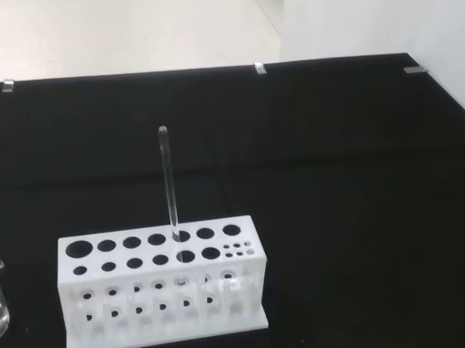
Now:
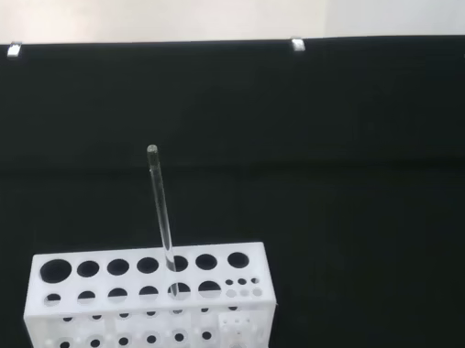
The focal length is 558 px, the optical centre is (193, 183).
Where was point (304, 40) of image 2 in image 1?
[265, 65]
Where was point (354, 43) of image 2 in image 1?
[308, 64]
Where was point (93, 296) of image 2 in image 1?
[114, 265]
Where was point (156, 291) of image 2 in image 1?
[166, 258]
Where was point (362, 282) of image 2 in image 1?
[334, 250]
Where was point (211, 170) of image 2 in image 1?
[197, 172]
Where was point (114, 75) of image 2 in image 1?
[101, 101]
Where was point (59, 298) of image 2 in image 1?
[85, 269]
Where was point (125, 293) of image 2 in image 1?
[140, 261]
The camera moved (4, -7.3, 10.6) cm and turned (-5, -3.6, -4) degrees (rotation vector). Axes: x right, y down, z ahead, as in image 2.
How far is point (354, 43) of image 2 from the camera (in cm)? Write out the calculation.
Same point in image 1: (308, 64)
Lens distortion: small
Without the rotation = (308, 64) rotated by (5, 3.6, 4) degrees = (358, 20)
Parallax in y = 20 - 43 = -23 px
Pixels from centre = 20 - 183 = -163 px
Depth = (focal length * move down - pixels from centre * move ahead) / parallax = (558 * (-7.3) - (-163) * 10.6) / (-23) = (-4073.4 - (-1727.8)) / (-23) = -2345.6 / (-23) = 102.0 cm
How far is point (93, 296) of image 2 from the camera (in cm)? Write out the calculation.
Same point in image 1: (114, 265)
Lens distortion: small
Without the rotation = (114, 265) rotated by (5, 3.6, 4) degrees = (146, 211)
Parallax in y = 211 - 296 = -85 px
Pixels from centre = 211 - 183 = 28 px
Depth = (focal length * move down - pixels from centre * move ahead) / parallax = (558 * (-7.3) - 28 * 10.6) / (-85) = (-4073.4 - 296.8) / (-85) = -4370.2 / (-85) = 51.4 cm
